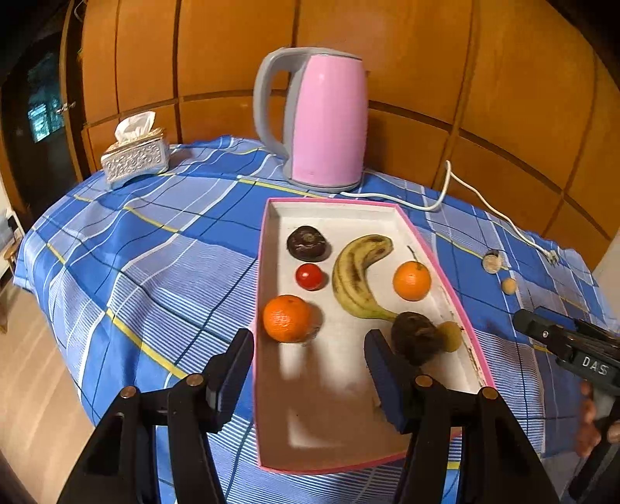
### To spot the yellowish fruit at (x=448, y=329) near the end of an edge-to-edge sweep of the photo, should the sweep begin at the right or left edge?
Left

### Say someone nudges the yellowish fruit at (x=448, y=329) straight away from the middle of the picture. Would it slide right or left?
Right

